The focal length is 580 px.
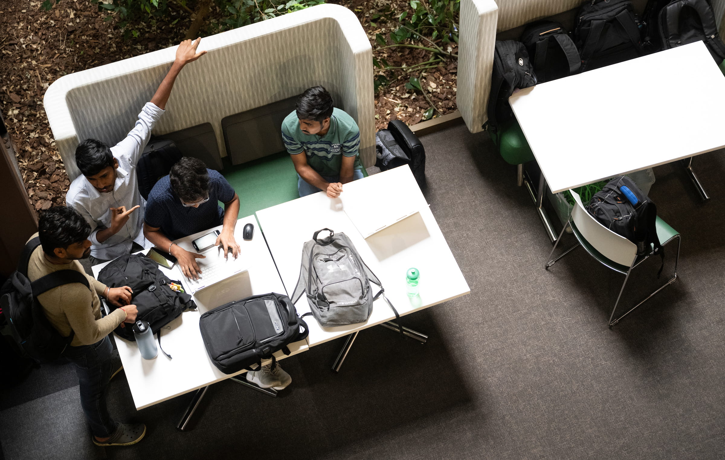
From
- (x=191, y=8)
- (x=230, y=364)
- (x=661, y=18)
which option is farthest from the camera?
(x=191, y=8)

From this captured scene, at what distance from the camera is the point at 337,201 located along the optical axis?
10.5 ft

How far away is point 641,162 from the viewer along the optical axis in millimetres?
3230

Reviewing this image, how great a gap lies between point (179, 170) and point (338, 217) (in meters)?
0.86

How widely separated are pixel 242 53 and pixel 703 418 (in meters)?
3.30

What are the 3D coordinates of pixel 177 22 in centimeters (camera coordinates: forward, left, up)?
(476, 151, 169)

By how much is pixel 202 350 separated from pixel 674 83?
10.2 ft

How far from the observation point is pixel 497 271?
3.77 metres

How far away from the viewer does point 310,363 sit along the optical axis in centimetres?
353

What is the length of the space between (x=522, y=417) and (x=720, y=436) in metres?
1.06

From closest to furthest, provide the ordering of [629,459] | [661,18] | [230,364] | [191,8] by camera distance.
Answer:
1. [230,364]
2. [629,459]
3. [661,18]
4. [191,8]

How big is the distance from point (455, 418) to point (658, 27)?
9.28ft

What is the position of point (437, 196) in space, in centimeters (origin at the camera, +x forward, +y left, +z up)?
(407, -52, 23)

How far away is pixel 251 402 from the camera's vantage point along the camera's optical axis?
135 inches

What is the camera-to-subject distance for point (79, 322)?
8.30ft

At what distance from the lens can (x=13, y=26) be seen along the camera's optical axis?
4730mm

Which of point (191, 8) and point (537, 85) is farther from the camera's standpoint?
point (191, 8)

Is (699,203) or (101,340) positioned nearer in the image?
(101,340)

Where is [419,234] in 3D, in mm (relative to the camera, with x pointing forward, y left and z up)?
(3072, -301, -25)

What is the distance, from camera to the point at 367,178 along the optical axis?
10.7ft

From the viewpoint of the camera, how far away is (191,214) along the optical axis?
3.11 m

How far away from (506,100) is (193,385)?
8.09 feet
